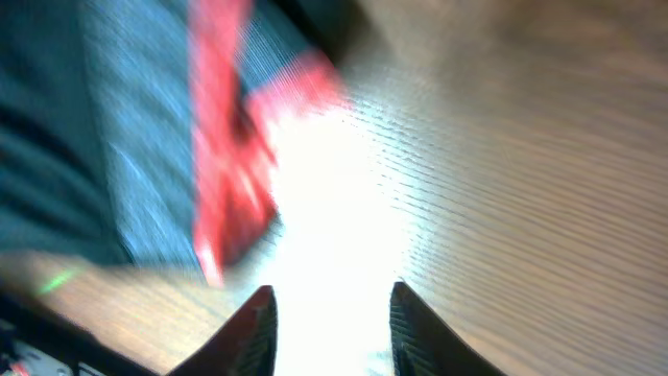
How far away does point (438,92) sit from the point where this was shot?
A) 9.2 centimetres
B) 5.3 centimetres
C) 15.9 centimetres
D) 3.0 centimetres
C
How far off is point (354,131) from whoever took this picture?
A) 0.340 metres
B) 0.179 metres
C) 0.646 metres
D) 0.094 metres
B
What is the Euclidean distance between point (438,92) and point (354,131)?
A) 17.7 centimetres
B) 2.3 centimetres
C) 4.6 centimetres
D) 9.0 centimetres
C
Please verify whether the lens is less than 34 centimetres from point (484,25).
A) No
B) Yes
B
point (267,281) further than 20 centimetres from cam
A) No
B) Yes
B
